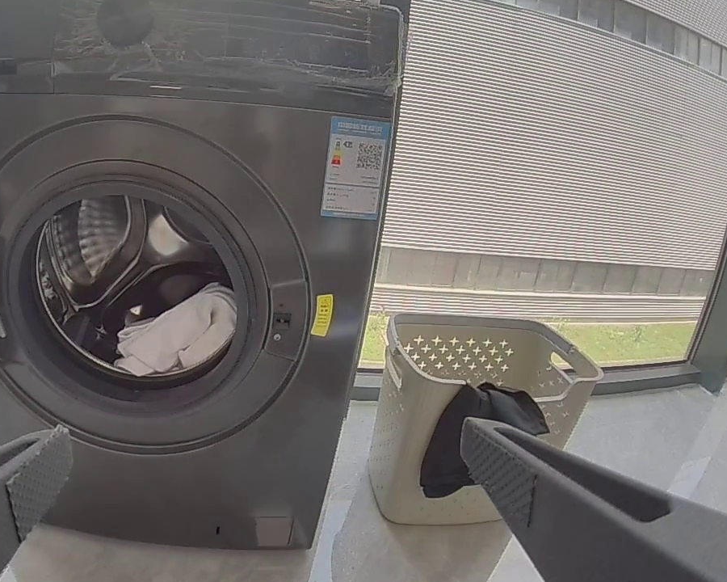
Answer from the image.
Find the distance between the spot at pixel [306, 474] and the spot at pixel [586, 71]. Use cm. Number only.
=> 117.1
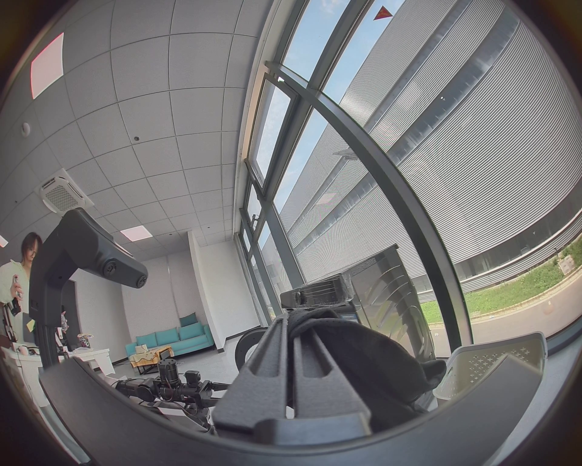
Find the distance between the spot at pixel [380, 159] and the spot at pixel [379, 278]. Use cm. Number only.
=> 56.0
